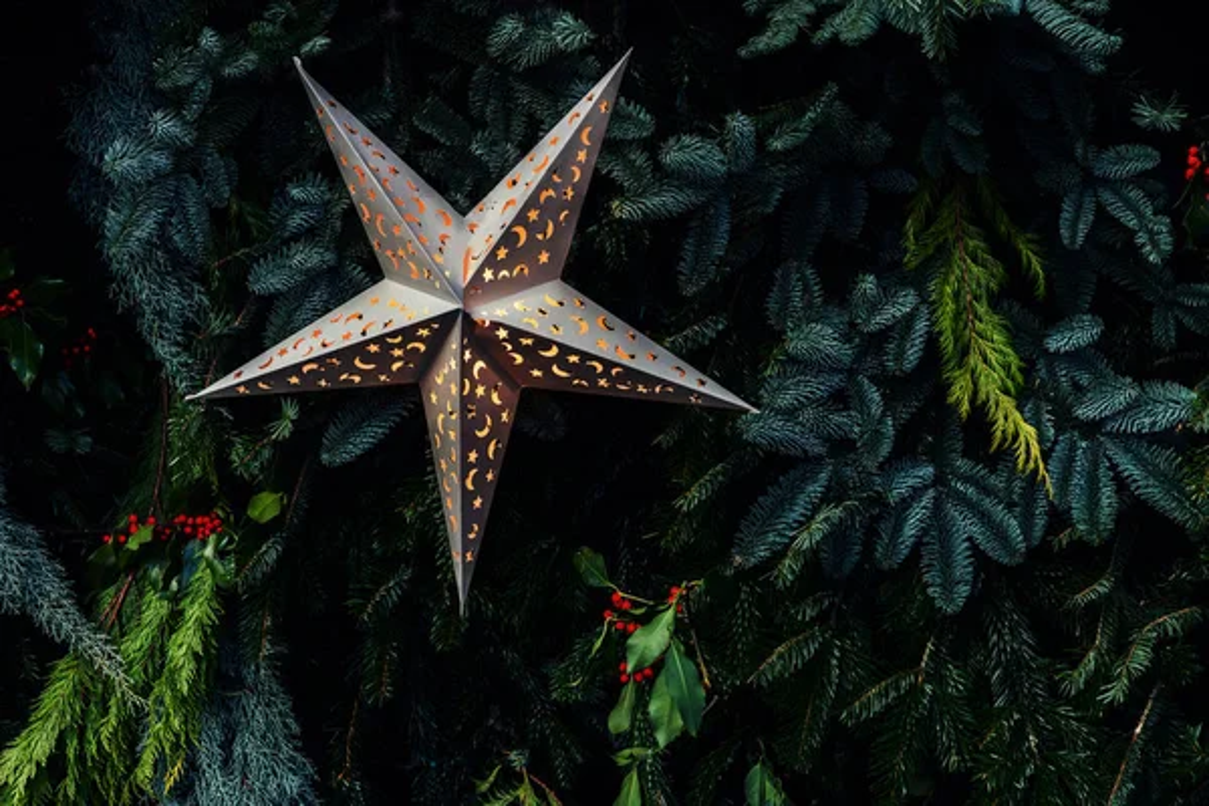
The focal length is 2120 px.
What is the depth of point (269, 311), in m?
1.841
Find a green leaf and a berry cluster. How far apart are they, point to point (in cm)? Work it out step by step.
Green leaf: at (684, 686), depth ≈ 171.4 cm
Berry cluster: at (170, 528), depth ≈ 188.2 cm
Gap across the image ≈ 46.5 cm
Depth gap = 188.2 - 171.4 = 16.8 cm
Distance = √(gap across the image² + depth gap²) = √(46.5² + 16.8²) = 49.4 cm
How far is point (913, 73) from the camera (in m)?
1.704
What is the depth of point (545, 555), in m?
1.856
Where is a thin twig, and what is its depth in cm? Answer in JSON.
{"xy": [162, 450], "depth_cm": 192.3}
